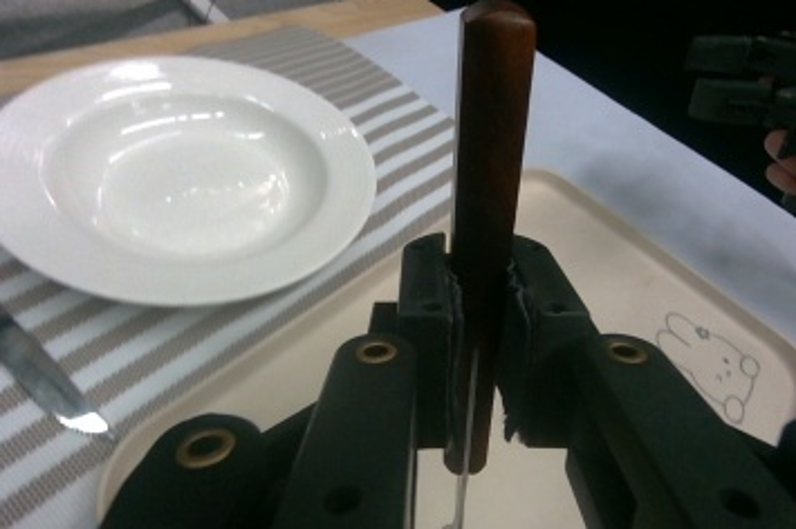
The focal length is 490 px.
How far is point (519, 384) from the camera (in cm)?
8.1
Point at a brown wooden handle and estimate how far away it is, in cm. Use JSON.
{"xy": [496, 36], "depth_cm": 7.1}
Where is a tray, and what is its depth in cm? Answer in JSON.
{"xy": [649, 299], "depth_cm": 36.5}
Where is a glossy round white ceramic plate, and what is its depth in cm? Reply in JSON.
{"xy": [173, 175], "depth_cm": 31.0}
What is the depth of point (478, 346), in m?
0.096
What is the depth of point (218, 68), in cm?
35.0
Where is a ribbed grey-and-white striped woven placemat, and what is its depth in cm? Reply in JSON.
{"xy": [137, 353], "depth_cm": 24.1}
